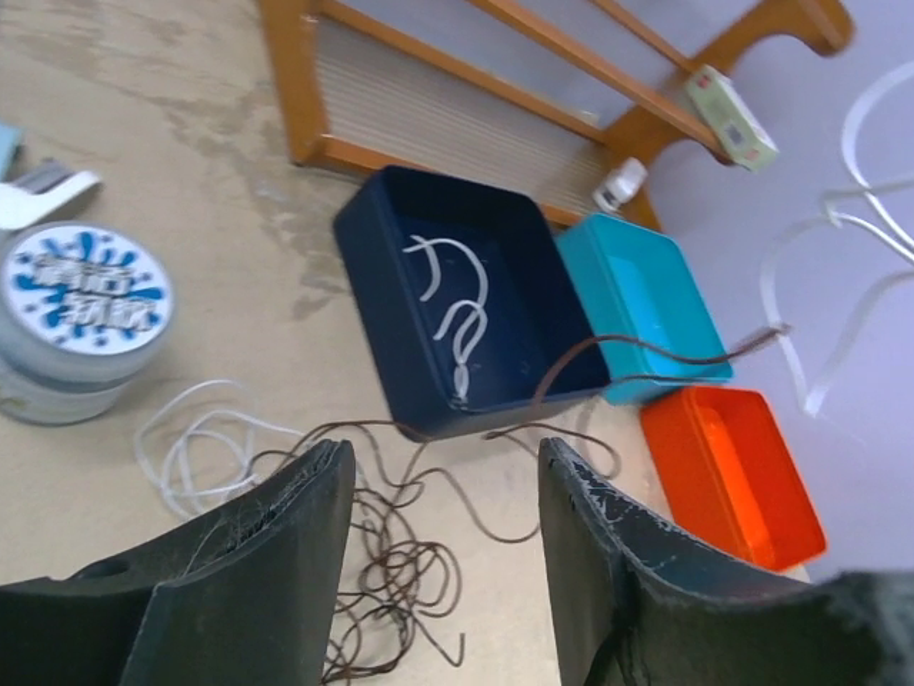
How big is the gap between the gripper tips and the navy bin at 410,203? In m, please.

0.364 metres in a straight line.

